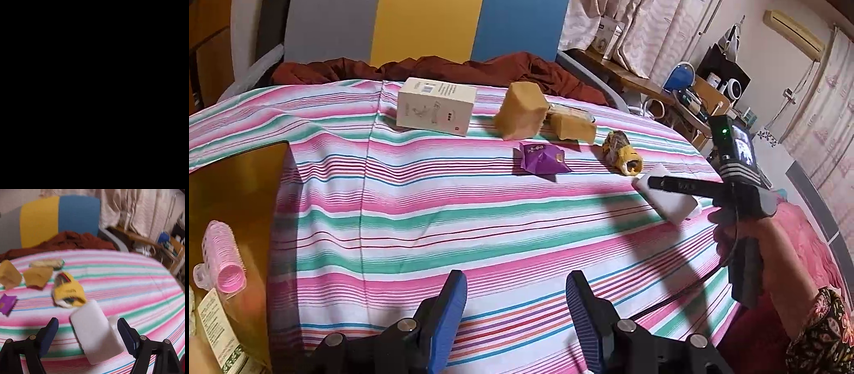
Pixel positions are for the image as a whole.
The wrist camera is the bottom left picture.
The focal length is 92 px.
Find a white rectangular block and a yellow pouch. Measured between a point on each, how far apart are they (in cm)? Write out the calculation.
White rectangular block: at (97, 332), depth ≈ 12.6 cm
Yellow pouch: at (68, 292), depth ≈ 16.5 cm
Offset in the image plane ≈ 7.7 cm
Depth offset = 16.5 - 12.6 = 3.9 cm
Straight-line distance = sqrt(offset in the image plane^2 + depth offset^2) = sqrt(7.7^2 + 3.9^2) = 8.6 cm
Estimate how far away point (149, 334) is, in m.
0.157
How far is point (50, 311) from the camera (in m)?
0.176
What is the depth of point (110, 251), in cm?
36.6
